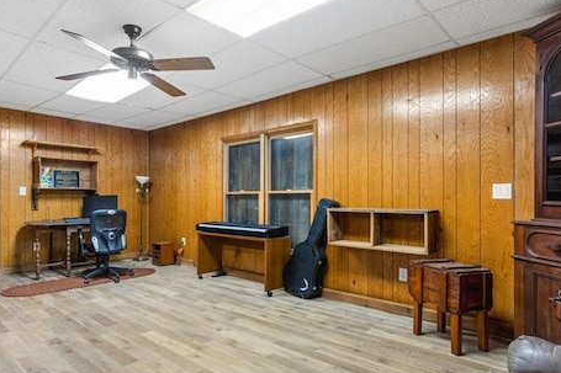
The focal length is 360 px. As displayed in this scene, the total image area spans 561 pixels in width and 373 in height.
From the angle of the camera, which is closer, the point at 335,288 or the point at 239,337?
the point at 239,337

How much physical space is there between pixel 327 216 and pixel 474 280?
5.16 ft

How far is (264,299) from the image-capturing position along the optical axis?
13.1 ft

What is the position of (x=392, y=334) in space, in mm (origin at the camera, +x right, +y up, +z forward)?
(921, -1235, 3027)

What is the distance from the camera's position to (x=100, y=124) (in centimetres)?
613

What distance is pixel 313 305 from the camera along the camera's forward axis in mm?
3794

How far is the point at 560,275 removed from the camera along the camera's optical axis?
2304 mm

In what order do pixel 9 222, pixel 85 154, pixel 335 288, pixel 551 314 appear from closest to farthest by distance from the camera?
1. pixel 551 314
2. pixel 335 288
3. pixel 9 222
4. pixel 85 154

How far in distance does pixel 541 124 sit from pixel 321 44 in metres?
1.74

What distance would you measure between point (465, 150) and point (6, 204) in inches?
236

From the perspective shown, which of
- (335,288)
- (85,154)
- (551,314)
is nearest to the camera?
(551,314)

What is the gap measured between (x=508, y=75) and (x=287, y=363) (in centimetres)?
286

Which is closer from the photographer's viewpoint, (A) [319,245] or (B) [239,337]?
(B) [239,337]

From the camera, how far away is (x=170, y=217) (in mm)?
6258

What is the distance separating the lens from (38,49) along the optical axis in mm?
3089

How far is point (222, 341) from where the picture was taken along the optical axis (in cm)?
277

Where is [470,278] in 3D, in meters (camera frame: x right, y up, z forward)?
(1.37, -0.68, 2.70)

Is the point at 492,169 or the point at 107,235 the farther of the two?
the point at 107,235

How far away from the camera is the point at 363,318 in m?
3.42

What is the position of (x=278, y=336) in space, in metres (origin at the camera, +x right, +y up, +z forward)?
(-0.03, -1.23, 2.90)

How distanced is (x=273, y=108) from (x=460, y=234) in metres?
2.71

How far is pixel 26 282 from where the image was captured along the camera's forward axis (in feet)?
14.7

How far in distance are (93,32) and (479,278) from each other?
3.53 m
